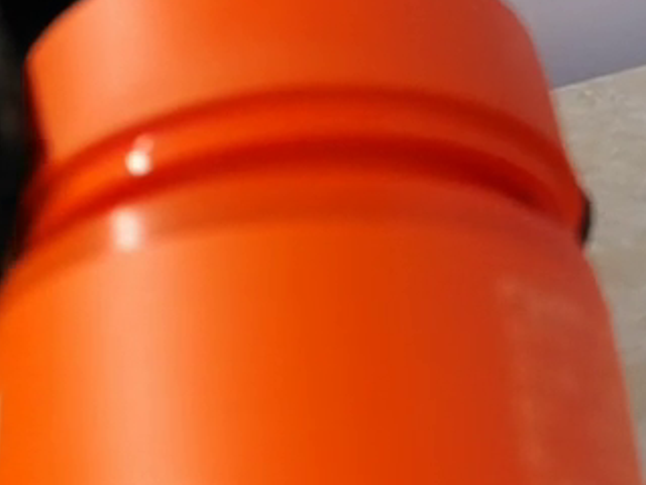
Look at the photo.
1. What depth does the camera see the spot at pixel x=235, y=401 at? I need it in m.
0.058 m
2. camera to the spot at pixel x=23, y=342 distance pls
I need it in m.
0.069 m
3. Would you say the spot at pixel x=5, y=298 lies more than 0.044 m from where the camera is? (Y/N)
Y
